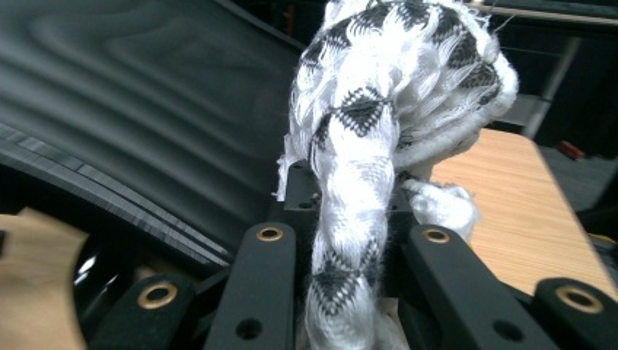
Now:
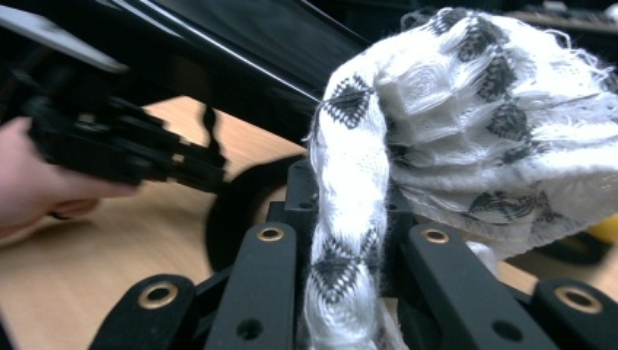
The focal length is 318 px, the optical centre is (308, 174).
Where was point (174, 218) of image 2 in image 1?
out of view
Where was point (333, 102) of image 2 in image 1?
moved
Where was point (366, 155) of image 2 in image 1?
moved
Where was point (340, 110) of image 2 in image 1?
moved
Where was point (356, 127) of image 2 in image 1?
moved
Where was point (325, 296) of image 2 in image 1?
moved
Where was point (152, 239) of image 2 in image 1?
out of view
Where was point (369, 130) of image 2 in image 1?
moved
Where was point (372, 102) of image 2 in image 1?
moved
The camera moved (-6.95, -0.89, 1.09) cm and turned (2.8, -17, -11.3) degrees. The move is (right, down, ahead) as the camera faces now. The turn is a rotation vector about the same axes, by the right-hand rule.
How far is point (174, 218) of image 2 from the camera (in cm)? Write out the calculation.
Match in image 1: out of view, so can't triangulate
Estimated depth ≈ 31.4 cm
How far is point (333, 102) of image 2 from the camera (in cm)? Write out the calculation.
Match in image 1: it moved, so can't triangulate
Estimated depth ≈ 8.0 cm
